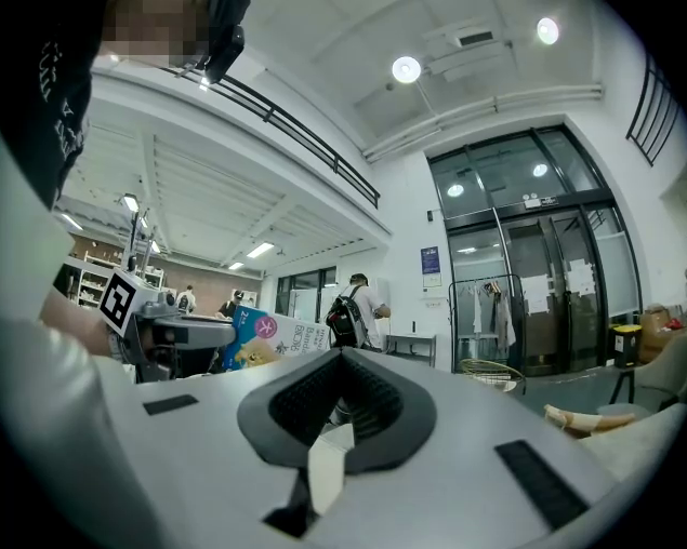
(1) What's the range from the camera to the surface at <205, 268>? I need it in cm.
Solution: It's 449.4 cm away.
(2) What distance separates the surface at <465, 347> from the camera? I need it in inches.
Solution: Around 82.5 in.
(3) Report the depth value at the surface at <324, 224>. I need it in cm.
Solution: About 291.3 cm from the camera.
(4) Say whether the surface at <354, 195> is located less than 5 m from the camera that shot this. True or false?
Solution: true
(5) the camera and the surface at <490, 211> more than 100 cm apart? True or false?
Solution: true
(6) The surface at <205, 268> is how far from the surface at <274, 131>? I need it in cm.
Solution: My estimate is 516.0 cm.
